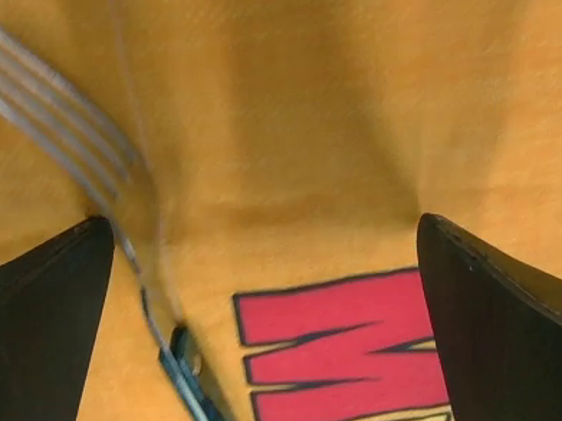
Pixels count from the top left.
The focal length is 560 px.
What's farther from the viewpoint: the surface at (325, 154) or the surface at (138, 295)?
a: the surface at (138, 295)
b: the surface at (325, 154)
a
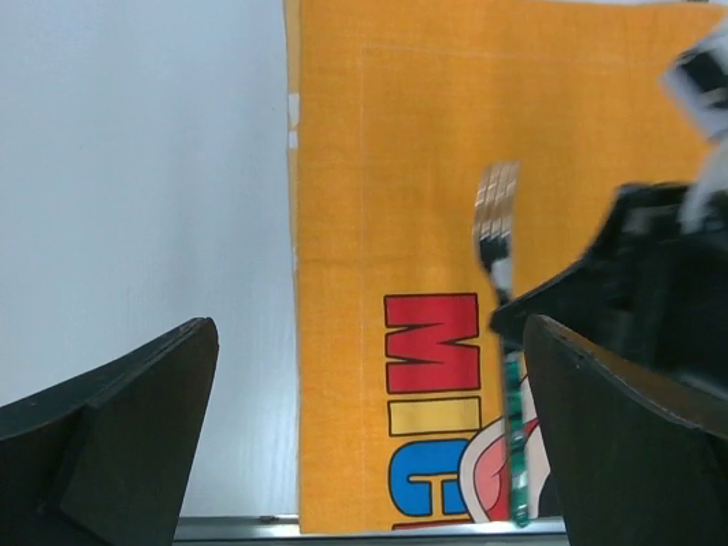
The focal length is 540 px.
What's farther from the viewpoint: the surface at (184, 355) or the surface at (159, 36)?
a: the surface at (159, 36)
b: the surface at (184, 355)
a
